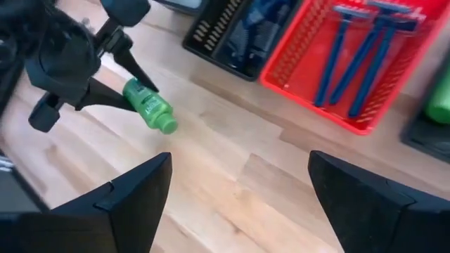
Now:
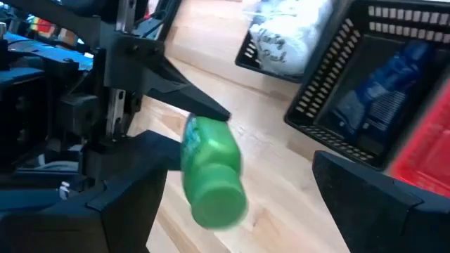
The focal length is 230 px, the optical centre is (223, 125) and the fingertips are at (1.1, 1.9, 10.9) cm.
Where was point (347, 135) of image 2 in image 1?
[237, 63]
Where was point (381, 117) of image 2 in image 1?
[262, 46]
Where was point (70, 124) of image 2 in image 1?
out of view
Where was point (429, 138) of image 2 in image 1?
[291, 48]
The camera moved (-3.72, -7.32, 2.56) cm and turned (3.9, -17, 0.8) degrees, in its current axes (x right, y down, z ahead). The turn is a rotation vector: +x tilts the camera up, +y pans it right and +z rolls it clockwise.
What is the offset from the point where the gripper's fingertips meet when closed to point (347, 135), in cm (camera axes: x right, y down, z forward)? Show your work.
In image 1: (237, 63)
Lens distortion: small
With the camera's turn undone = (237, 63) rotated by (-3.9, 17, -0.8) degrees = (307, 76)
Parallax in y = 76 - 135 = -59 px
Pixels from centre = 76 - 125 = -49 px
Depth = (focal length * move down - pixels from centre * move ahead) / parallax = (230 * (-7.32) - (-49) * 2.56) / (-59) = (-1683.6 - (-125.44)) / (-59) = -1558.16 / (-59) = 26.4 cm
Right of the camera = (x - centre x) * depth / focal length = (347 - 223) * 26.4 / 230 = 14.2 cm
Down from the camera = (y - centre y) * depth / focal length = (135 - 125) * 26.4 / 230 = 1.1 cm
Offset = (right, down, depth) - fingertips = (14.2, 1.1, 26.4) - (1.1, 1.9, 10.9) = (13.1, -0.8, 15.5) cm
Between the fingers? no
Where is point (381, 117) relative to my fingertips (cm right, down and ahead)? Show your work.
In image 1: (262, 46)
Lens distortion: small
With the camera's turn undone = (262, 46) rotated by (-3.9, 17, -0.8) degrees = (335, 55)
Parallax in y = 55 - 117 = -62 px
Pixels from centre = 55 - 125 = -70 px
Depth = (focal length * move down - pixels from centre * move ahead) / parallax = (230 * (-7.32) - (-70) * 2.56) / (-62) = (-1683.6 - (-179.2)) / (-62) = -1504.4 / (-62) = 24.3 cm
Right of the camera ≈ 16.9 cm
Down from the camera ≈ -0.9 cm
Offset = (right, down, depth) - fingertips = (16.9, -0.9, 24.3) - (1.1, 1.9, 10.9) = (15.8, -2.8, 13.4) cm
Between the fingers? no
